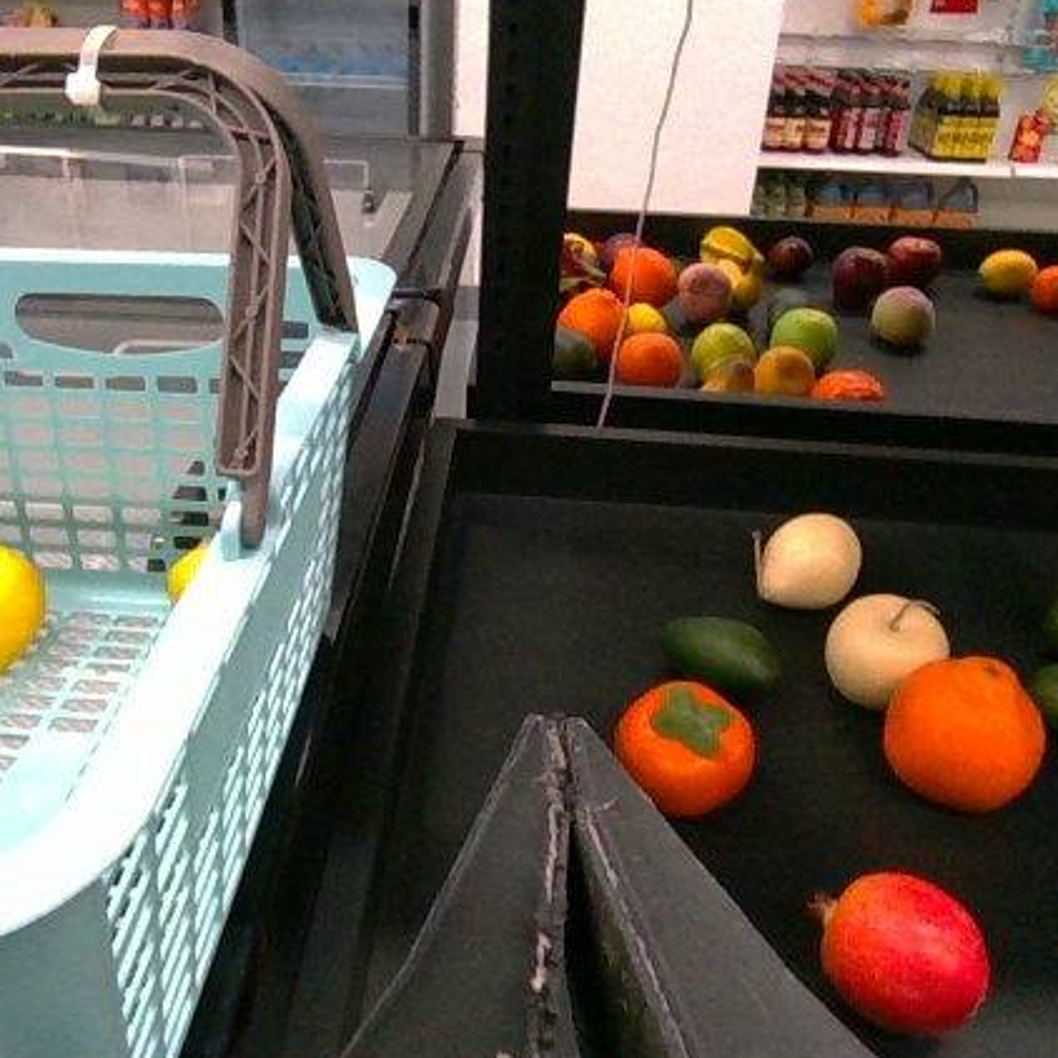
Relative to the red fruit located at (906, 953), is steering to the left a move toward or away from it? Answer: away from
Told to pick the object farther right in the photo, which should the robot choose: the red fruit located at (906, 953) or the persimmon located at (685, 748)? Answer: the red fruit
